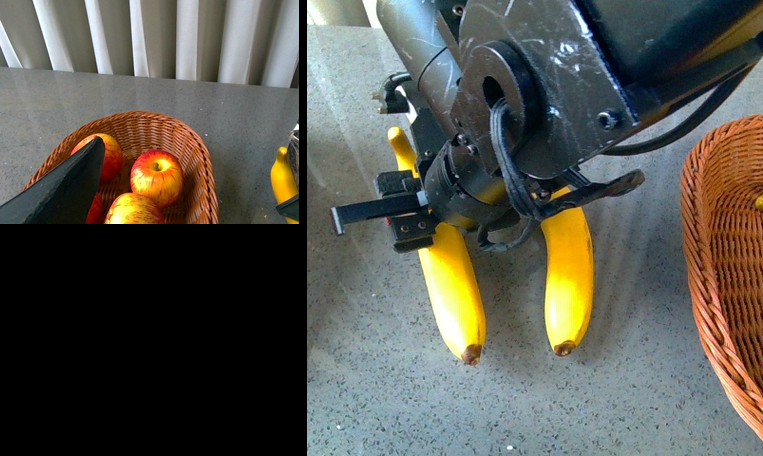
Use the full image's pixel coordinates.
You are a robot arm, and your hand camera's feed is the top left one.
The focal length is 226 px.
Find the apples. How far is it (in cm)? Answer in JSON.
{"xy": [156, 176], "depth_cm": 27.8}
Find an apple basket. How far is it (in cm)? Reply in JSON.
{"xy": [203, 184], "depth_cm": 28.5}
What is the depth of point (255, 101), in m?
0.591
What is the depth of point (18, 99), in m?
0.590
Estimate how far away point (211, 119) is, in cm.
52.3
